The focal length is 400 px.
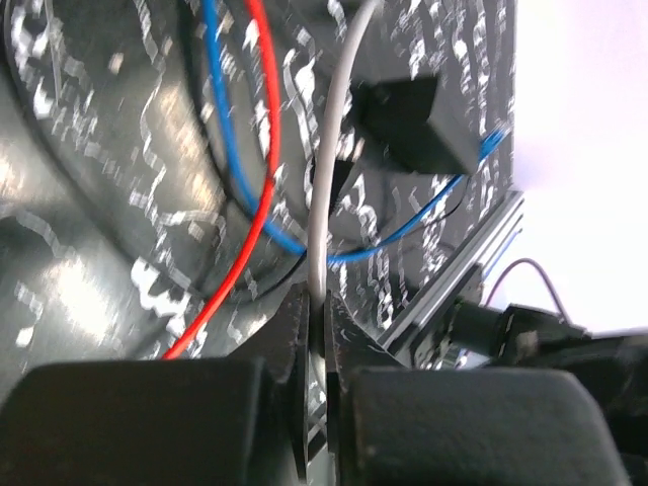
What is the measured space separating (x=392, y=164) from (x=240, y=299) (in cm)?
19.0

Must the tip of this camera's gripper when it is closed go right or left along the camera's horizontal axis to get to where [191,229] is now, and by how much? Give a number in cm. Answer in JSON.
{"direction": "left", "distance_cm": 7.2}

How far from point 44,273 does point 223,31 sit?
0.15 metres

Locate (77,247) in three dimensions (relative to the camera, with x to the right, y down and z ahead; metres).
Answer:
(-0.111, 0.000, 0.176)

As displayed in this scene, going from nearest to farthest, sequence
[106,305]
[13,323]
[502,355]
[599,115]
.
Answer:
[13,323], [106,305], [502,355], [599,115]

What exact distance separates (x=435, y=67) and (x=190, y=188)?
29.0cm

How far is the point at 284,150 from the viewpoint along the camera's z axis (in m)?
0.26

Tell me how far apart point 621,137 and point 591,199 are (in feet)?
0.36

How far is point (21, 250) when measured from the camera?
160mm

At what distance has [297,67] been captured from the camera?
9.95 inches

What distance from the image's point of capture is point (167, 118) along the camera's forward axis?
0.20m

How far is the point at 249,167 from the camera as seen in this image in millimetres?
240

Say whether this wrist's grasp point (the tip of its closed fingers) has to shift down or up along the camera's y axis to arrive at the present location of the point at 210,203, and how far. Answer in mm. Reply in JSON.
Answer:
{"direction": "up", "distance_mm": 44}

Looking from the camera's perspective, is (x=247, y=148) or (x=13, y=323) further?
(x=247, y=148)

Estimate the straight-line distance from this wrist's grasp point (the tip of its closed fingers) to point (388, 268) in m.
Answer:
0.25

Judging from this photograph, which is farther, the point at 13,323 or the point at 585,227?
the point at 585,227

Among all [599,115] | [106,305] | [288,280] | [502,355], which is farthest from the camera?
[599,115]

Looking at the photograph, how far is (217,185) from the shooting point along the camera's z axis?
0.23 metres

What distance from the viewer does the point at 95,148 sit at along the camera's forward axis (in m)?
0.17

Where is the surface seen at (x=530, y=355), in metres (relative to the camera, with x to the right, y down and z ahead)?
(0.116, 0.062, 0.222)

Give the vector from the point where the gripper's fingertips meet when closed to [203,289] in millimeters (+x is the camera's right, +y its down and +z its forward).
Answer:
(-70, 5, 82)

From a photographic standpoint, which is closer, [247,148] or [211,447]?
[211,447]

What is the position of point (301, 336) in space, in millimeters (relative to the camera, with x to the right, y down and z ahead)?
(-6, 22, 96)

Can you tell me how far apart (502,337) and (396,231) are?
21.1cm

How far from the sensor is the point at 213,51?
19.4 cm

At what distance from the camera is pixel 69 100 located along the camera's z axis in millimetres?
163

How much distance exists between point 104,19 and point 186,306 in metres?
0.14
